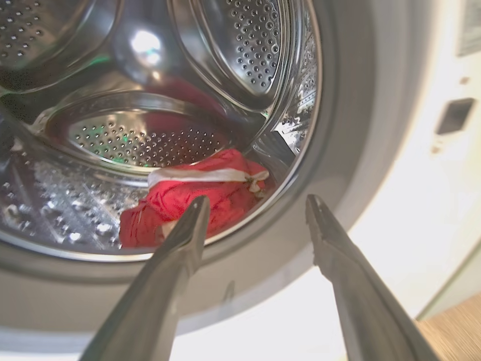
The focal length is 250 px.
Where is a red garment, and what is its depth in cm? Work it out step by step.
Pixel: (227, 177)
Opposite edges: (120, 221), (264, 179)
Span in the image = sqrt((264 - 120)^2 + (221 - 179)^2) = 150 px
Actual span: about 23.3 cm
Distance = focal length * actual span / span in the image = 250 * 23.3 / 150 = 38.8 cm
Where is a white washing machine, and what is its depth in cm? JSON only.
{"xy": [452, 78], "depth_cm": 14.2}
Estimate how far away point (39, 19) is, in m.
0.32
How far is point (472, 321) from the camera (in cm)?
49.5
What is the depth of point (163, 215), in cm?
36.3
